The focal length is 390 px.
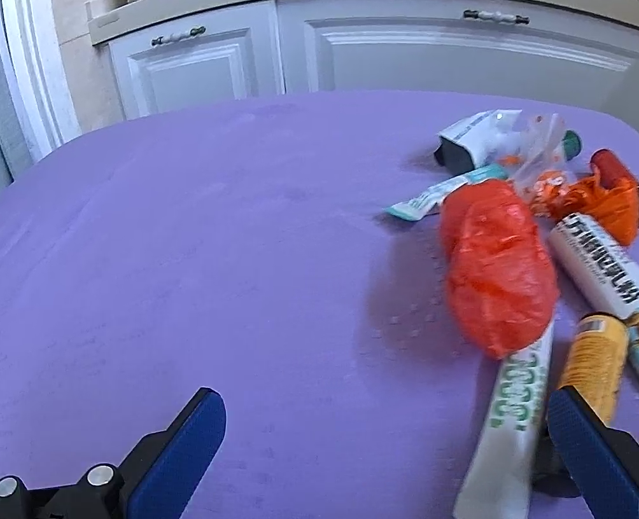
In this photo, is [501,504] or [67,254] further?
[67,254]

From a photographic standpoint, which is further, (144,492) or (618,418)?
(618,418)

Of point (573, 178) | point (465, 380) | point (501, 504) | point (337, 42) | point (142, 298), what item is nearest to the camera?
point (501, 504)

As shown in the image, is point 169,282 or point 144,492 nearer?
point 144,492

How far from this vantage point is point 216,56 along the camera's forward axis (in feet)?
2.201

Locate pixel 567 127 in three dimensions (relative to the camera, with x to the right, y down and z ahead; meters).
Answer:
(0.234, -0.134, 0.311)

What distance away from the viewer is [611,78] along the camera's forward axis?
1.806 ft

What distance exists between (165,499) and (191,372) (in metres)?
0.081

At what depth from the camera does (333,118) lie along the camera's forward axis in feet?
1.152

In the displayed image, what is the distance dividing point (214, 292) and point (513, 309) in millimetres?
136

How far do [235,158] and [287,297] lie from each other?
172mm

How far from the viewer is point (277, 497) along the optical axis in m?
0.111

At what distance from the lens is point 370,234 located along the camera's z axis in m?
0.209

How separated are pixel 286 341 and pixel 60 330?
13.4cm

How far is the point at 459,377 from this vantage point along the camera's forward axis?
135 millimetres

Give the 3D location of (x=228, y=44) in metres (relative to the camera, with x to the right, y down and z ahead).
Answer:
(-0.187, -0.405, 0.655)

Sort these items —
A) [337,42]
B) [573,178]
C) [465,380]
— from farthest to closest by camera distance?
[337,42] → [573,178] → [465,380]

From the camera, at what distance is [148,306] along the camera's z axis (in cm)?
18.8

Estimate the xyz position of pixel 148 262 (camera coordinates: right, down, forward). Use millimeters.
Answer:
(-100, 1, 215)

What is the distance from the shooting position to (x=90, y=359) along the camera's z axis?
16.5cm

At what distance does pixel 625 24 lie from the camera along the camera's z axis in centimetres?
46.8

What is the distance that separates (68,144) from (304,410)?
53.5 centimetres

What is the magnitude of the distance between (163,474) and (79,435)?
0.092 meters
